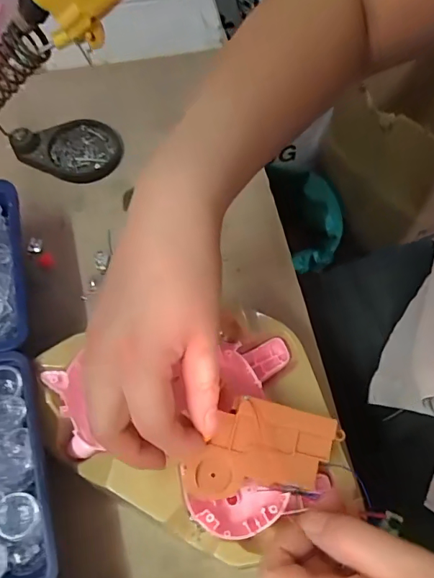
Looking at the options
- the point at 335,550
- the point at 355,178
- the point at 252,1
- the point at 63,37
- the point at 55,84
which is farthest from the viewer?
the point at 355,178

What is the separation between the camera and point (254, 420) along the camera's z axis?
0.24 metres

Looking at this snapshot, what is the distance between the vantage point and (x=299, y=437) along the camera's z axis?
240mm

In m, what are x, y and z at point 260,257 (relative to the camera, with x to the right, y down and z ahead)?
(0.039, -0.022, 0.390)

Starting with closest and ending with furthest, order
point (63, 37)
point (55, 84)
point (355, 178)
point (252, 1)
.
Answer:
point (63, 37)
point (55, 84)
point (252, 1)
point (355, 178)

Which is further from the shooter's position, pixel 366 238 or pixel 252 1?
pixel 366 238

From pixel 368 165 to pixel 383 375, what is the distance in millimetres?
554

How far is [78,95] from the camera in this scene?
0.52 m

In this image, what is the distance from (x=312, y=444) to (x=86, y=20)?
0.32 metres

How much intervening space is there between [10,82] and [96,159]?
0.279 feet

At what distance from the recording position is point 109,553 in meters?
0.27

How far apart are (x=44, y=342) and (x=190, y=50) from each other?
354 millimetres

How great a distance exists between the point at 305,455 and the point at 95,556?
0.527 feet

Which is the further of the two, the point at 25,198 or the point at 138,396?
the point at 25,198

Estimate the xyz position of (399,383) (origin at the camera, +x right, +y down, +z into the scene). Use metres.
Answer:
(0.146, 0.078, 0.337)

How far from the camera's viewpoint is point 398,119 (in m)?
0.78

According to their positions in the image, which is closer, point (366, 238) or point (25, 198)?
point (25, 198)

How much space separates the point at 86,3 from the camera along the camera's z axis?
340 millimetres

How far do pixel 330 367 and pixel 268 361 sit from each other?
0.403 ft

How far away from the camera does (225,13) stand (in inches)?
31.09

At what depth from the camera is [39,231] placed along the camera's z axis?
0.40 metres

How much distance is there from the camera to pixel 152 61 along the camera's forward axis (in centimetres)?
50.9

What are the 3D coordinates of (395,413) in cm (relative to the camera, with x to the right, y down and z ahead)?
(14.3, 10.2, 33.3)
